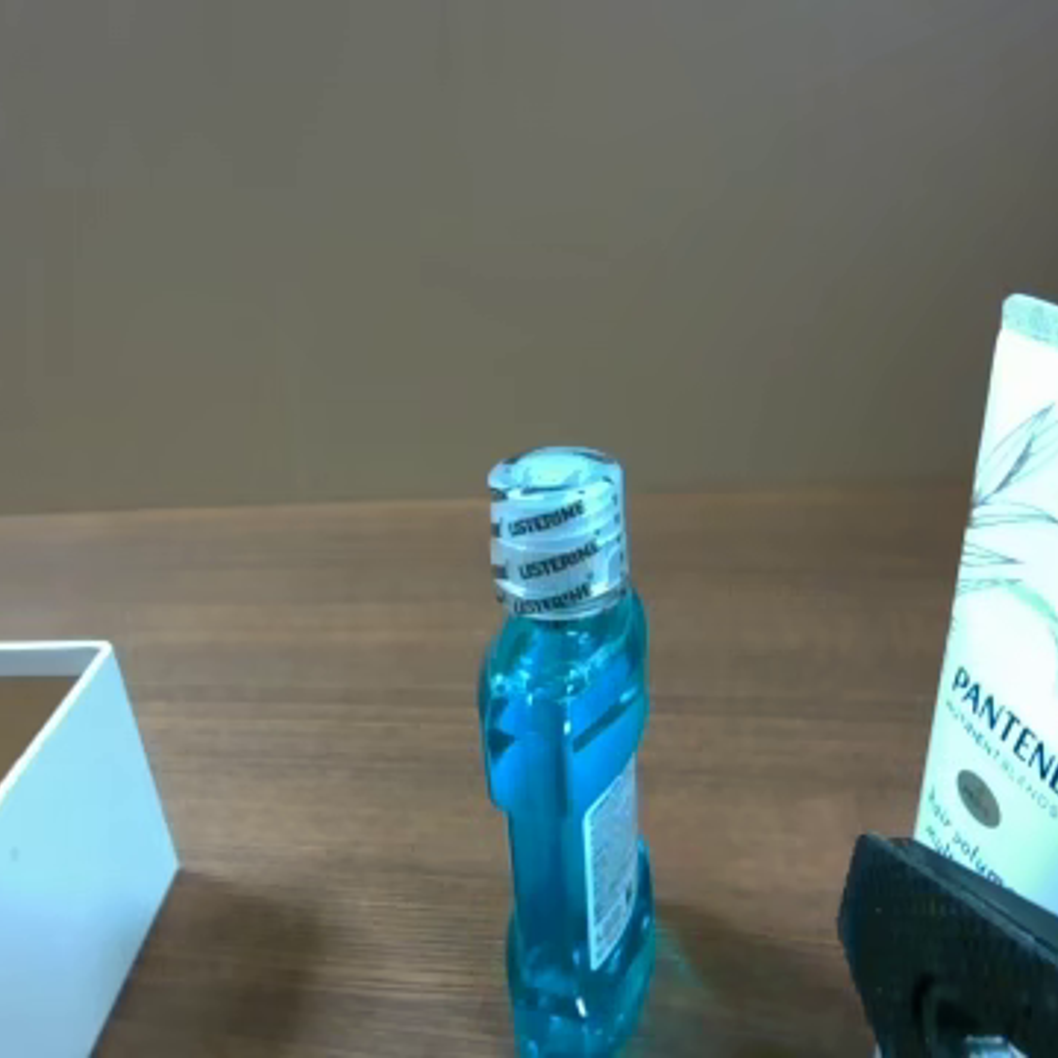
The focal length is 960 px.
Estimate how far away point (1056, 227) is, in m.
0.49
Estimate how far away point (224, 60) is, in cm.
52.6
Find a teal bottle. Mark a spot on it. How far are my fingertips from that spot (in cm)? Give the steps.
Where the fingertips would meet: pixel (409, 876), depth ≈ 9.5 cm
Teal bottle: pixel (568, 659), depth ≈ 21.8 cm
Forward = object depth − fingertip depth = 21.8 − 9.5 = 12.3 cm
Right of the fingertips ≈ 3.6 cm
Down from the fingertips ≈ -0.4 cm
Total distance = √(forward² + right² + down²) = √(12.3² + 3.6² + (-0.4)²) = 12.8 cm
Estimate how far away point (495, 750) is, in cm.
23.0
